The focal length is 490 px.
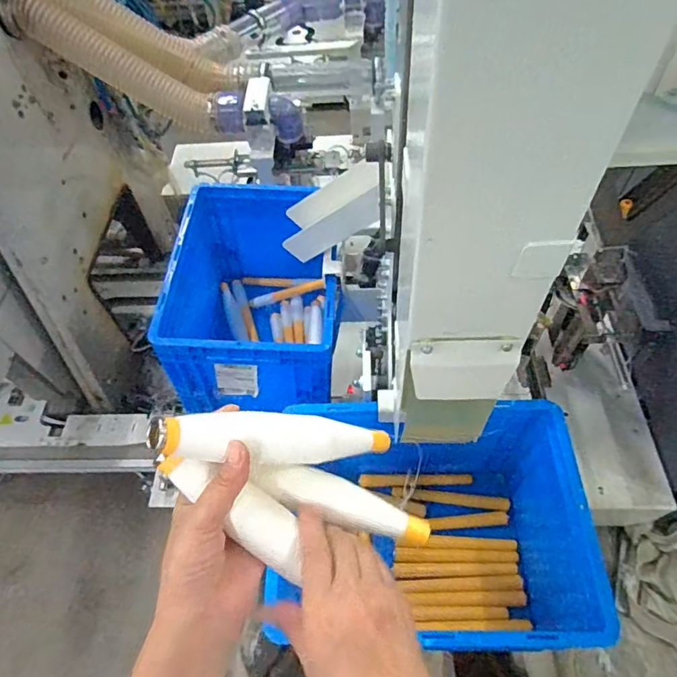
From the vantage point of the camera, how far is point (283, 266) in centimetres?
124.0

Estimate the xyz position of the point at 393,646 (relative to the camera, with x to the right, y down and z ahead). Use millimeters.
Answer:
(33, 184, 291)

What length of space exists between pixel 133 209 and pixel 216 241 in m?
0.928

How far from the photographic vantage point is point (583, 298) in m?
1.003

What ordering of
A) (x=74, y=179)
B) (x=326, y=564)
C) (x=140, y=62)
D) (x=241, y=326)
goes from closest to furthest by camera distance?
(x=326, y=564) < (x=241, y=326) < (x=74, y=179) < (x=140, y=62)

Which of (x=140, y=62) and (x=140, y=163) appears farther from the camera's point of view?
(x=140, y=163)

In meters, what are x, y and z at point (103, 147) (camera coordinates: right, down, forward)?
(-0.676, -0.549, 1.401)

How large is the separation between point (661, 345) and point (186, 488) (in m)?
1.258

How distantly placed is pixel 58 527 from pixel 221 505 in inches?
56.00

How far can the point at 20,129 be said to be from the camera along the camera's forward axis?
1.082m

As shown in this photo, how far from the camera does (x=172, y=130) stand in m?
2.007

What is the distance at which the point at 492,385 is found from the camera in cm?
39.8

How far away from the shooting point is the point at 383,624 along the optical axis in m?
0.296

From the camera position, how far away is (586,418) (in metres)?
1.287

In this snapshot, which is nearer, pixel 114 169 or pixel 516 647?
pixel 516 647

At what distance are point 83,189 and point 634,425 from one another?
156.8 centimetres

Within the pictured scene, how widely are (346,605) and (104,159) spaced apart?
1.462 m

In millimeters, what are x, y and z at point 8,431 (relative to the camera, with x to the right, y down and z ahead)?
(-940, 265, 1387)

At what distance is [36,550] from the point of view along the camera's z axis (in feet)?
4.605

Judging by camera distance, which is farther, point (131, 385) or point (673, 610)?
point (131, 385)

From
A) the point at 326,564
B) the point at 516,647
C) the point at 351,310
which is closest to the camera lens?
the point at 326,564

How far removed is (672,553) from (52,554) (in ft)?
5.466

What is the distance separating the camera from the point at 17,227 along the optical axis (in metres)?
1.086
